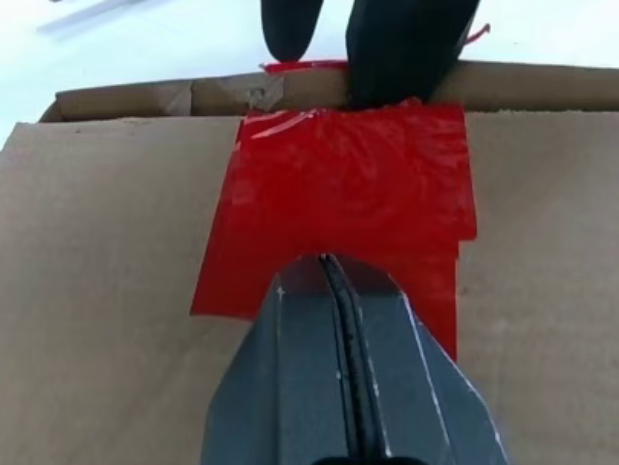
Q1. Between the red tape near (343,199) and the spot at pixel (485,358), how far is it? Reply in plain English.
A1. Around 4.0 centimeters.

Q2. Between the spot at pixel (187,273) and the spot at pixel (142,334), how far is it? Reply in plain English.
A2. Around 1.4 centimeters.

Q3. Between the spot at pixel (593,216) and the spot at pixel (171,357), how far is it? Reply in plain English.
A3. Around 8.0 centimeters.

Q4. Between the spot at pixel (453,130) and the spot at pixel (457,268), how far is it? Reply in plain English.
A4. Around 3.4 centimeters.

